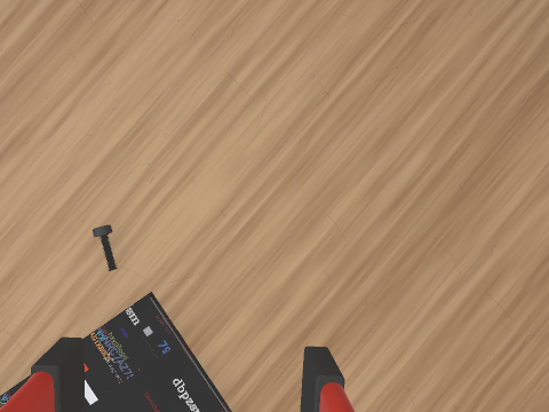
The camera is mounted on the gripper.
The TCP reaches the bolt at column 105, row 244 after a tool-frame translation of 6.7 cm to the left, 1.9 cm up and 10.2 cm forward.
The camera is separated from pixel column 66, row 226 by 21.3 cm.
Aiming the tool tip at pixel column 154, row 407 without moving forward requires 3.4 cm to the left and 7.8 cm down.
